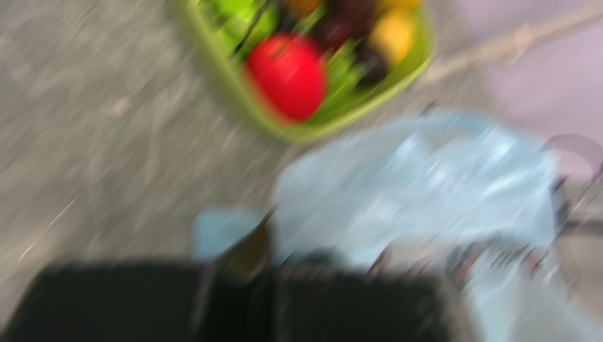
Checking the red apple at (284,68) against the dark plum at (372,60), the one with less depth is the red apple.
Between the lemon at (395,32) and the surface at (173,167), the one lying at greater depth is the lemon at (395,32).
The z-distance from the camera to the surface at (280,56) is 25.9 cm.
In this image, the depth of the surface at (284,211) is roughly 11.3 cm.
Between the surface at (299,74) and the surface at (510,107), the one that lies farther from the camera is the surface at (510,107).
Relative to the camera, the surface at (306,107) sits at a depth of 28.3 cm.
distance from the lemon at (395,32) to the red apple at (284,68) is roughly 25.1 cm
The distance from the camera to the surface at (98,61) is 26.6 cm.
